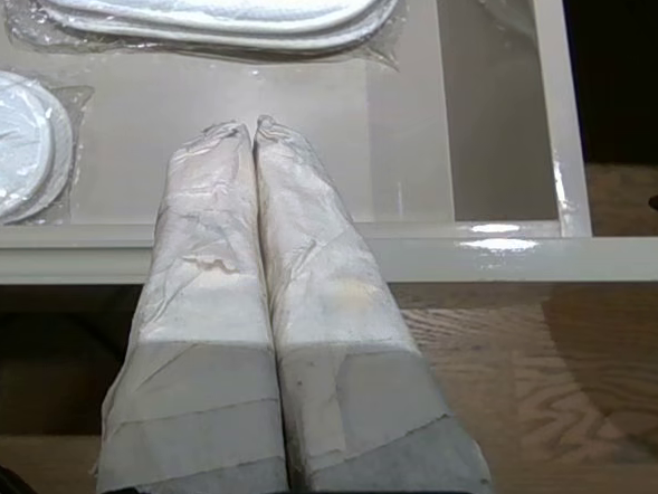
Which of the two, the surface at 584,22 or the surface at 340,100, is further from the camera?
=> The surface at 584,22.
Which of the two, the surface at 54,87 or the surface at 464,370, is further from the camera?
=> The surface at 464,370.
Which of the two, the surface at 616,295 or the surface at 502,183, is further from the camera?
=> The surface at 616,295.
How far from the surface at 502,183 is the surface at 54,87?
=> 12.4 in.
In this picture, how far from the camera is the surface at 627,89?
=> 38.6 in.
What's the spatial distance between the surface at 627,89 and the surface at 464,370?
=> 16.2 in.
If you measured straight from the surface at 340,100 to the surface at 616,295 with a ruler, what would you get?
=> 21.7 in.
